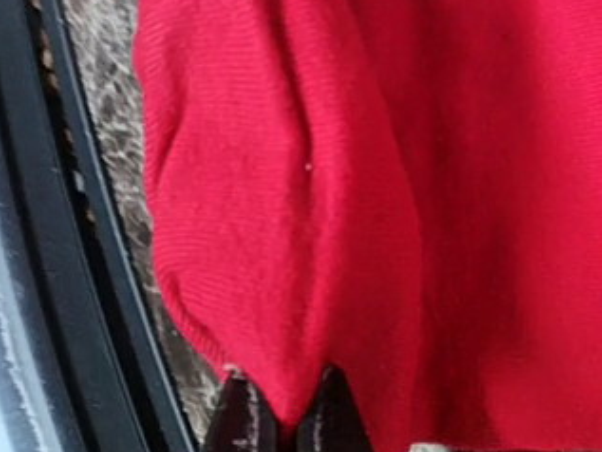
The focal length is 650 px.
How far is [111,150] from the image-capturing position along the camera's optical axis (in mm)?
163

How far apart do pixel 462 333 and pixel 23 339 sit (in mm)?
143

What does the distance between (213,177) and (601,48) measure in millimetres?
61

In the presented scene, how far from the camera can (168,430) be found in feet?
0.510

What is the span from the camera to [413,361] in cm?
9.2

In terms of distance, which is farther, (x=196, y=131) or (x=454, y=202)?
(x=454, y=202)

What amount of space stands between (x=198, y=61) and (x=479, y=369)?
0.064 m

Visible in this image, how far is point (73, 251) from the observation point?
0.573ft

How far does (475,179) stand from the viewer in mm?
101

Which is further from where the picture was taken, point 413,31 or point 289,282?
point 413,31

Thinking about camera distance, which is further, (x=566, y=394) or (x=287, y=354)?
(x=566, y=394)

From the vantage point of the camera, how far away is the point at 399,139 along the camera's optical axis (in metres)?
0.103

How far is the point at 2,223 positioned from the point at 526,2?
0.171 m

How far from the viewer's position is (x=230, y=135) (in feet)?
0.246

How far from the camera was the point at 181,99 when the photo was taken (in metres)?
0.078

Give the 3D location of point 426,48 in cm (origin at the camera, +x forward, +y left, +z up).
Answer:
(10.4, -2.1, 2.9)

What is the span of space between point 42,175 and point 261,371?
0.444 ft

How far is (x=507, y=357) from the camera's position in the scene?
0.098m

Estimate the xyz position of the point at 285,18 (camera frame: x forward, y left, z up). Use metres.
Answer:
(0.073, 0.002, 0.024)

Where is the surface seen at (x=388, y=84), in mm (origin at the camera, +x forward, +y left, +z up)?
(103, -14, 23)

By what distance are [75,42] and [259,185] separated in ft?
0.406
